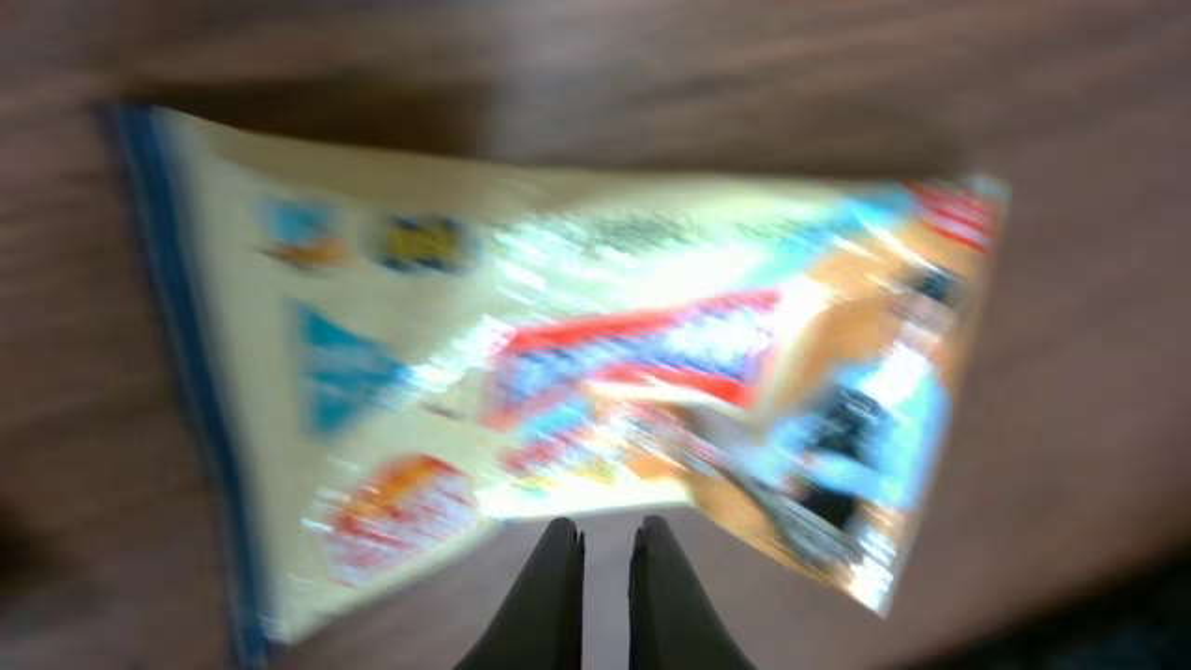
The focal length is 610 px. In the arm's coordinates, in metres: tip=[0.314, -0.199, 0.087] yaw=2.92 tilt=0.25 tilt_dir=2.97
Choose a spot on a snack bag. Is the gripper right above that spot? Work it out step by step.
Snack bag: at (494, 343)
Where the gripper would land: (517, 326)
Offset right in the picture ≈ -0.007 m
Offset up in the picture ≈ -0.005 m
Picture right, in the arm's axes = (cos(yaw), sin(yaw)) = (cos(2.92), sin(2.92)) = (-0.976, 0.220)
Picture up, in the arm's axes = (-sin(yaw), cos(yaw)) = (-0.220, -0.976)
Move = offset right × picture right + offset up × picture up = -0.007 × (-0.976, 0.220) + (-0.005) × (-0.220, -0.976) = (0.008, 0.003) m
Goal = tip + move = (0.314, -0.199) + (0.008, 0.003) = (0.322, -0.196) m
Length of the move = √(0.008² + 0.003²) = 0.009 m
Lined up (within 0.02 m)? 0.009 < 0.02, so yes
